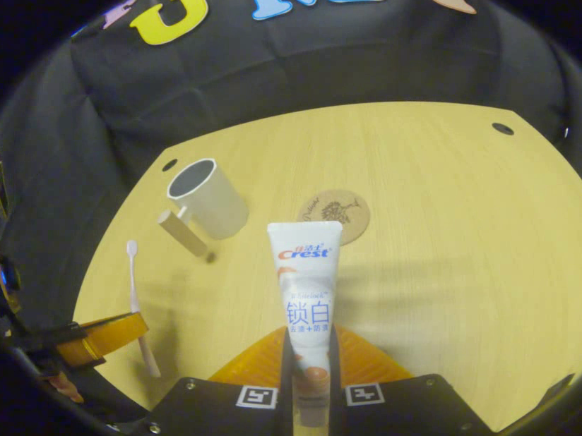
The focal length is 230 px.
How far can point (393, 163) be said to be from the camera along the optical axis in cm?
31.4

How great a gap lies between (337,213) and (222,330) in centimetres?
20.8

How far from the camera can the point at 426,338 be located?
0.484 ft

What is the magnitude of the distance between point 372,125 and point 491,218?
31.3 cm

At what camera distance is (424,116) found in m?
0.391

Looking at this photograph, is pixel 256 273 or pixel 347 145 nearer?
pixel 256 273

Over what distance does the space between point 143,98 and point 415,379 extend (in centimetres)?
100.0

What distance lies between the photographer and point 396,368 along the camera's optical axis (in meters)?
0.075

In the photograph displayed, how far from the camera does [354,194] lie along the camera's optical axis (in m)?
0.289

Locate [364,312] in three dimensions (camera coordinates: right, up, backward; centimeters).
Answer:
(6.7, -9.9, -18.7)

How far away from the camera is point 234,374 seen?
8.0 centimetres

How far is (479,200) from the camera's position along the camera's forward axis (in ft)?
0.720

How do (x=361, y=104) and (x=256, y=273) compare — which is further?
(x=361, y=104)

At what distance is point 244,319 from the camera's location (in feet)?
0.710

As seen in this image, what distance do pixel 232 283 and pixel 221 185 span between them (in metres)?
0.131

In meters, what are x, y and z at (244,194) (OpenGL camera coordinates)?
(-0.078, 0.045, -0.368)

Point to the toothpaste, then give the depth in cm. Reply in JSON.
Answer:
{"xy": [306, 288], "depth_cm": 11.2}

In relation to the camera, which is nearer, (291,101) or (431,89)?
(431,89)
